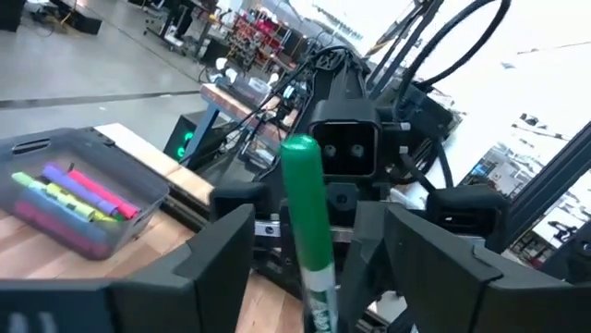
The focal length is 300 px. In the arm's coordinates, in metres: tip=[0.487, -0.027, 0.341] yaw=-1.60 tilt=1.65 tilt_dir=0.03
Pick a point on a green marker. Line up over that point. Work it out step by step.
Green marker: at (300, 148)
Where the gripper would land: (311, 240)
Gap right in the image ≈ -0.023 m
Gap up in the image ≈ -0.007 m (measured parallel to the ground, though from here the point appears above the landing spot)
Image right, in the arm's axes = (cos(yaw), sin(yaw)) = (cos(-1.60), sin(-1.60)) = (-0.029, -1.000)
Image up, in the arm's axes = (-sin(yaw), cos(yaw)) = (1.000, -0.029)
Move = gap right × image right + gap up × image up = -0.023 × (-0.029, -1.000) + (-0.007) × (1.000, -0.029) = (-0.006, 0.023) m
Goal = tip + move = (0.487, -0.027) + (-0.006, 0.023) = (0.481, -0.004) m
Distance to move = √((-0.006)² + 0.023²) = 0.024 m
Already lined up (within 0.02 m)? 0.024 ≥ 0.02, so no
